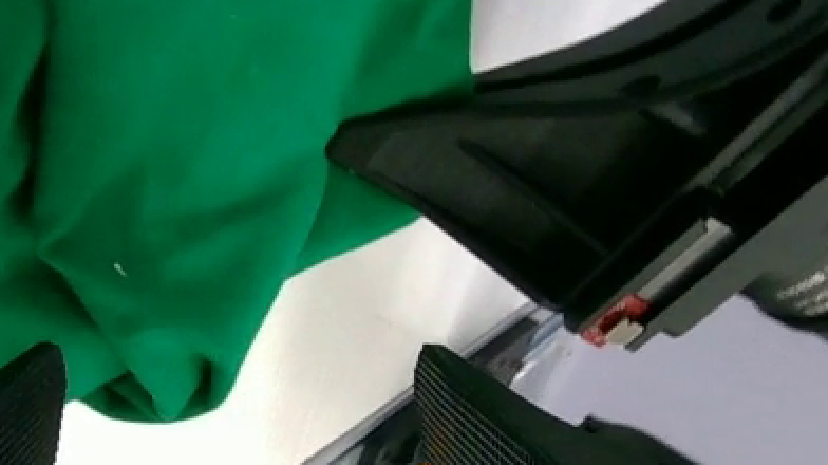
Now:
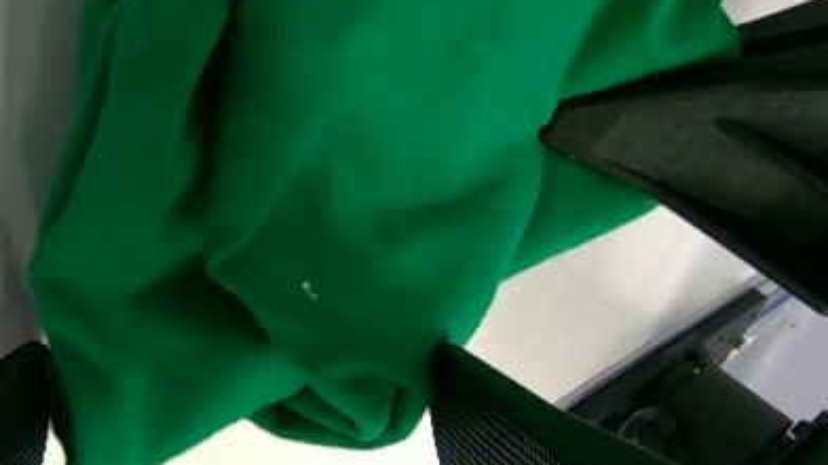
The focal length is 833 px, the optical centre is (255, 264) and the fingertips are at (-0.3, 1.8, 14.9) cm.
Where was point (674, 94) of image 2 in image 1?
[429, 118]
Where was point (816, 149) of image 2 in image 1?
[529, 167]
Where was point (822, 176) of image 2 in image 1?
[535, 188]
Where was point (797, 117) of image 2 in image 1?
[514, 140]
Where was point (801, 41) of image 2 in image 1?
[515, 84]
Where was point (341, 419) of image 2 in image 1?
[149, 400]
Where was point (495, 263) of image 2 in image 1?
[283, 258]
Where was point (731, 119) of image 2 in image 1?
[469, 141]
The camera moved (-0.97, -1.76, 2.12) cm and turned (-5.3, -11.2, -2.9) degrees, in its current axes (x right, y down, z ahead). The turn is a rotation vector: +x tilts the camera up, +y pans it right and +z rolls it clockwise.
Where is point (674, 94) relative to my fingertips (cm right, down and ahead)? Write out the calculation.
In image 1: (429, 118)
Lens distortion: small
Corrected for the turn = (429, 118) rotated by (5.3, 11.2, 2.9) degrees = (625, 39)
Parallax in y = 39 − 94 = -55 px
Pixels from centre = 39 − 264 = -225 px
Depth = (focal length × move down − pixels from centre × move ahead) / parallax = (833 × (-1.76) − (-225) × 2.12) / (-55) = (-1466.08 − (-477)) / (-55) = -989.08 / (-55) = 18.0 cm
Right of the camera = (x − centre x) × depth / focal length = (674 − 255) × 18.0 / 833 = 9.1 cm
Down from the camera = (y − centre y) × depth / focal length = (94 − 264) × 18.0 / 833 = -3.7 cm
From the fingertips = (right, down, depth) − fingertips = (9.1, -3.7, 18.0) − (-0.3, 1.8, 14.9) = (9.4, -5.5, 3.1) cm
Would the fingertips close on that exact spot? no
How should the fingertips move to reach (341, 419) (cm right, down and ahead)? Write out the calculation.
In image 1: (149, 400)
Lens distortion: small
Corrected for the turn = (149, 400) rotated by (5.3, 11.2, 2.9) degrees = (308, 320)
Parallax in y = 320 − 419 = -99 px
Pixels from centre = 320 − 264 = 56 px
Depth = (focal length × move down − pixels from centre × move ahead) / parallax = (833 × (-1.76) − 56 × 2.12) / (-99) = (-1466.08 − 118.72) / (-99) = -1584.8 / (-99) = 16.0 cm
Right of the camera = (x − centre x) × depth / focal length = (341 − 255) × 16.0 / 833 = 1.7 cm
Down from the camera = (y − centre y) × depth / focal length = (419 − 264) × 16.0 / 833 = 3.0 cm
From the fingertips = (right, down, depth) − fingertips = (1.7, 3.0, 16.0) − (-0.3, 1.8, 14.9) = (2.0, 1.2, 1.1) cm
Would the fingertips close on that exact spot? maybe
